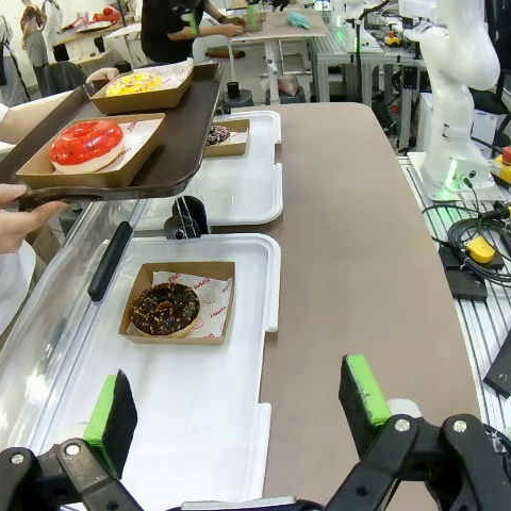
How far away from the viewer does the chocolate donut sit? Approximately 51.1 centimeters
Quick one: is the chocolate donut under 23 centimeters wide? Yes
